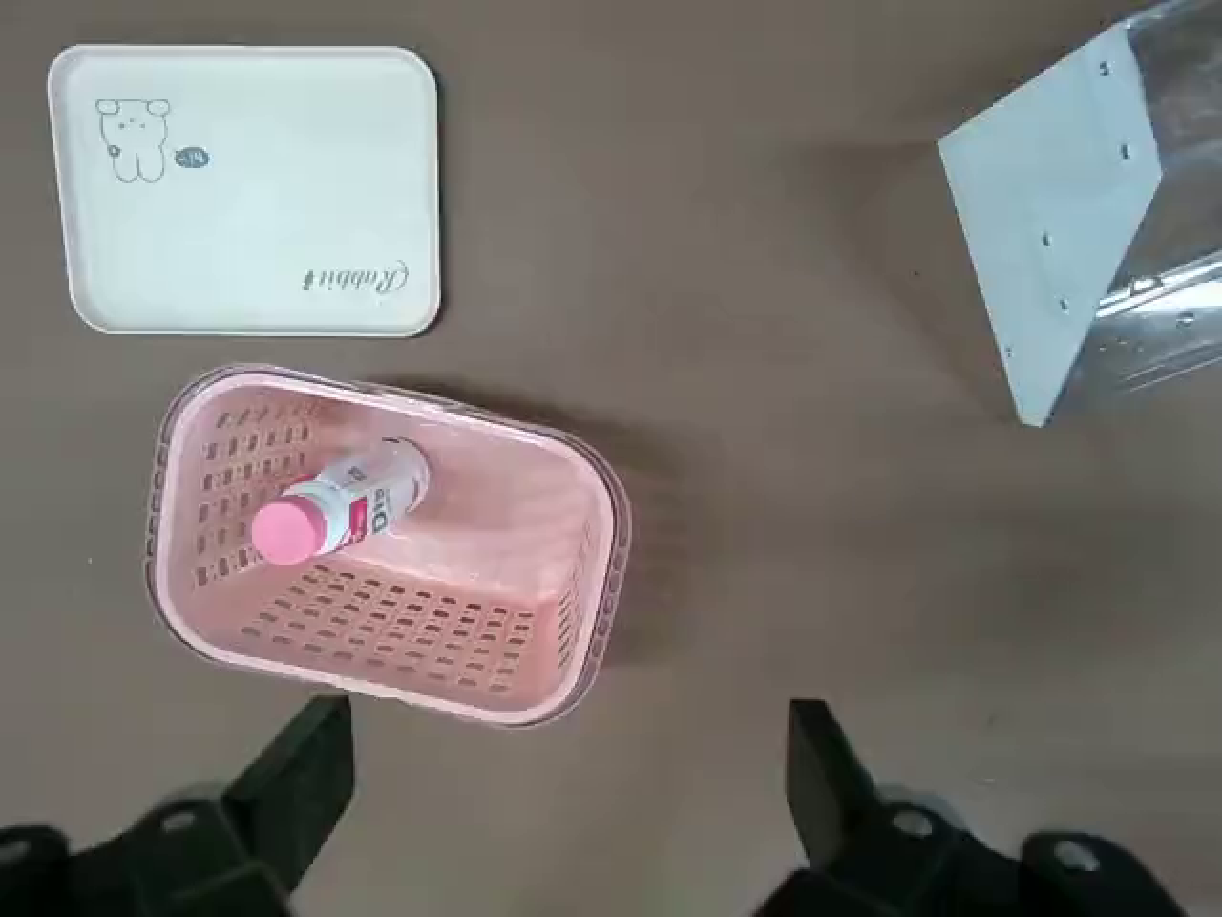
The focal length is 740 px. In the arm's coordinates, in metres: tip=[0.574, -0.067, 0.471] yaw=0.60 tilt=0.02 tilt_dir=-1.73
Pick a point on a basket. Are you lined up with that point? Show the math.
Basket: pixel (382, 621)
Where the gripper would land: (616, 482)
Offset right in the picture: about -0.182 m
Offset up in the picture: about -0.123 m
Picture right, in the arm's axes = (cos(yaw), sin(yaw)) = (cos(0.60), sin(0.60)) = (0.825, 0.565)
Picture up, in the arm's axes = (-sin(yaw), cos(yaw)) = (-0.565, 0.825)
Move = offset right * picture right + offset up * picture up = -0.182 * (0.825, 0.565) + (-0.123) * (-0.565, 0.825) = (-0.081, -0.204) m
Goal = tip + move = (0.574, -0.067) + (-0.081, -0.204) = (0.493, -0.271) m
Length of the move = sqrt((-0.081)^2 + (-0.204)^2) = 0.219 m
Lined up (within 0.02 m)? 0.219 >= 0.02, so no
